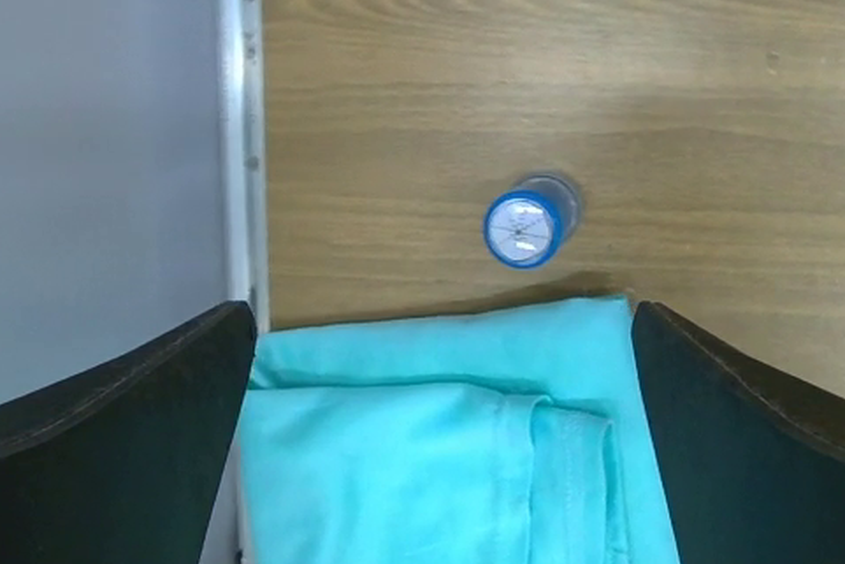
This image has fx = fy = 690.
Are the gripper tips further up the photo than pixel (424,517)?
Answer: yes
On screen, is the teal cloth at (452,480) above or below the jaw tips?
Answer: below
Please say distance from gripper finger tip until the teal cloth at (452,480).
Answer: 17.9 centimeters
